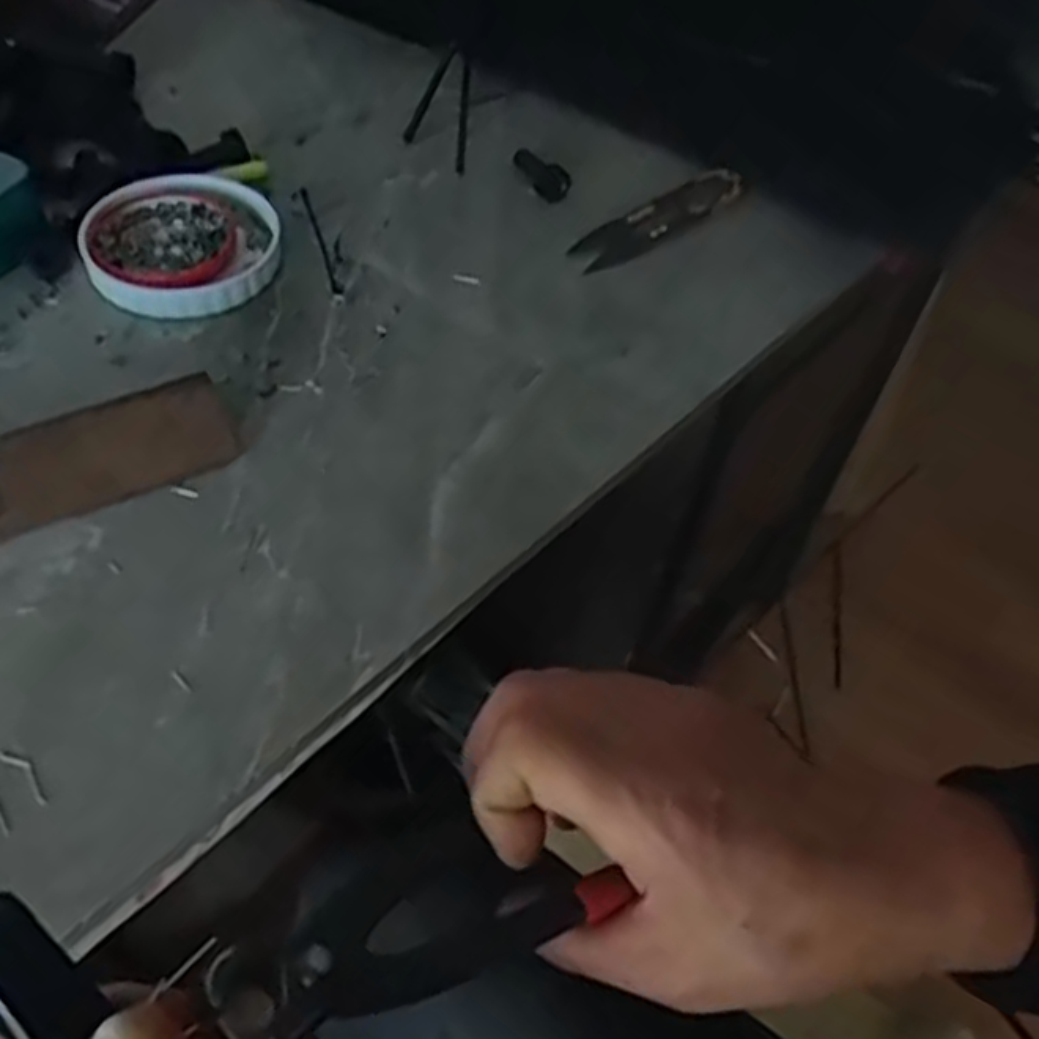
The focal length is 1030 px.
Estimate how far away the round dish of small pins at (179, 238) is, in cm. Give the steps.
Endpoints: (77, 247), (281, 247)
Real size ≈ 9.5 cm
Apparent size = 281 − 77 = 204 px
Distance = focal length × real size ÷ apparent size = 1030 × 9.5 ÷ 204 = 48.0 cm
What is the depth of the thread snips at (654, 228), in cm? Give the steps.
Endpoints: (569, 256), (734, 172)
Real size ≈ 9.7 cm
Apparent size = √((734 − 569)² + (256 − 172)²) = 185 px
Distance = focal length × real size ÷ apparent size = 1030 × 9.7 ÷ 185 = 54.0 cm
